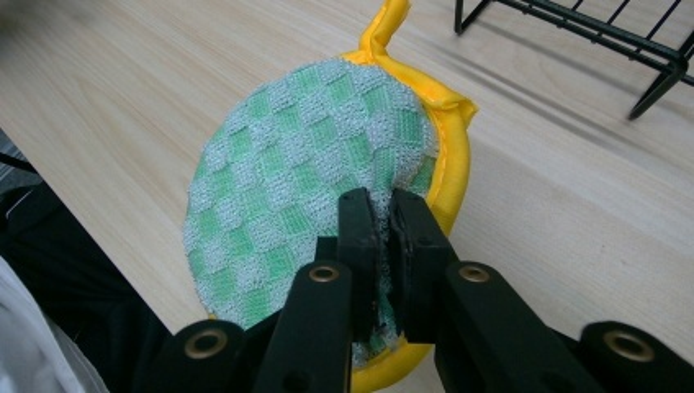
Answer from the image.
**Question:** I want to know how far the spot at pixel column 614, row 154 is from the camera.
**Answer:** 7.1 in

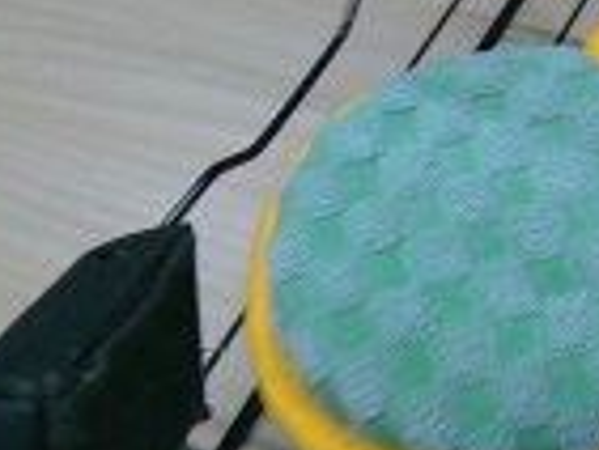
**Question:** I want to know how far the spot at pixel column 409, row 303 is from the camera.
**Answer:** 7.5 in

